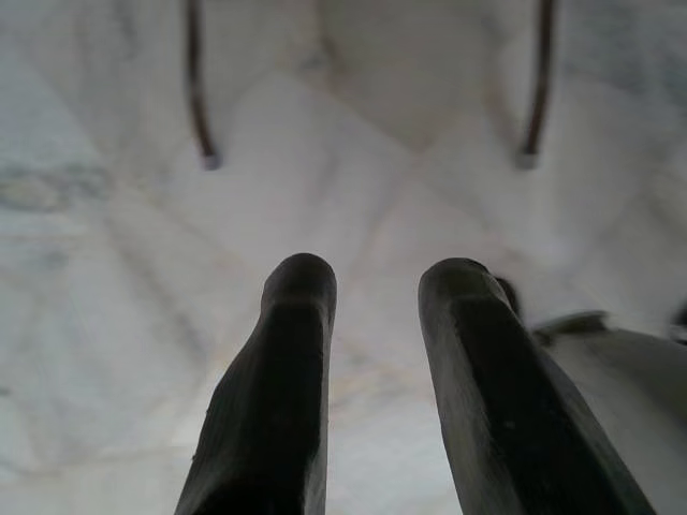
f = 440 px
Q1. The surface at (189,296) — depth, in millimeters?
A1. 588mm.

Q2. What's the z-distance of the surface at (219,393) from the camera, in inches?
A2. 2.6in.

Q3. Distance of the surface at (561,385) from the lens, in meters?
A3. 0.063m.

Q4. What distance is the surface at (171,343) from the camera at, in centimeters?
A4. 59.6cm.

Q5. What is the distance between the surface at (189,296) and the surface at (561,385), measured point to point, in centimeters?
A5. 58.0cm.

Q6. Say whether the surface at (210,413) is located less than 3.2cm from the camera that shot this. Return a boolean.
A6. False

